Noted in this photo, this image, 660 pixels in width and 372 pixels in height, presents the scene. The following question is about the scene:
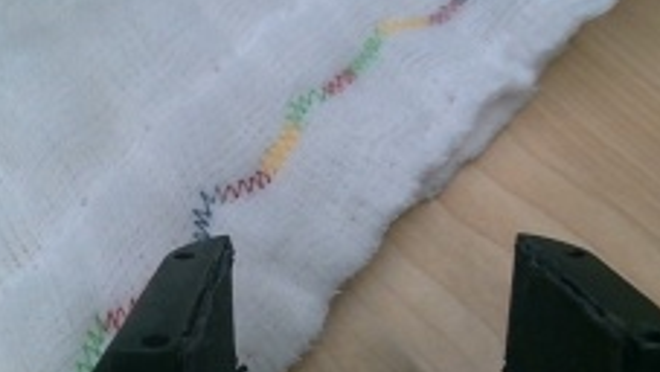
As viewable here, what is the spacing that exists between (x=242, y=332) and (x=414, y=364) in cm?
3.4

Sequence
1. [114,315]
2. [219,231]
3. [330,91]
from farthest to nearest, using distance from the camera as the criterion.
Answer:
[330,91] → [219,231] → [114,315]

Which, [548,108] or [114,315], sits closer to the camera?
[114,315]

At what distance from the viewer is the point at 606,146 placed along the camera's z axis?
0.515 feet

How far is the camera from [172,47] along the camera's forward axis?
152mm

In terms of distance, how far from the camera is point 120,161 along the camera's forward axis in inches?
5.33

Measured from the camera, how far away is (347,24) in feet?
0.524

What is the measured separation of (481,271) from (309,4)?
0.079 metres

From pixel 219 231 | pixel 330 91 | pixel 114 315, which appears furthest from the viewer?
pixel 330 91

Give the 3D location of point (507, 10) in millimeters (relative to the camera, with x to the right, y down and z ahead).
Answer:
(45, -45, 167)

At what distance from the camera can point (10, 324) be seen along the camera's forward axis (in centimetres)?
9.8

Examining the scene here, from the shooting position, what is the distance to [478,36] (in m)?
0.162

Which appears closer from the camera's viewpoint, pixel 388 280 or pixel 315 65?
pixel 388 280

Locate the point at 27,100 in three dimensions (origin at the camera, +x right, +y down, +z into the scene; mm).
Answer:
(-67, -19, 141)

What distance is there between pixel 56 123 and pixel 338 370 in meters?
0.081

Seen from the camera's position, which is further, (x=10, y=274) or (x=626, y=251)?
(x=626, y=251)

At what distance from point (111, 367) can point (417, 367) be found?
0.072 m

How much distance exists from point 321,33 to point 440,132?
3.9 centimetres

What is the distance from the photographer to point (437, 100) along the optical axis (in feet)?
0.494

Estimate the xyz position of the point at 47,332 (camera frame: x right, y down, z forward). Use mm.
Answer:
(-45, 23, 97)

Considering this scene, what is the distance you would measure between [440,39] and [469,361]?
80mm

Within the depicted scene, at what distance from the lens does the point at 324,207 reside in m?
0.134

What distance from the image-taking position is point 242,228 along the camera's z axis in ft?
0.419
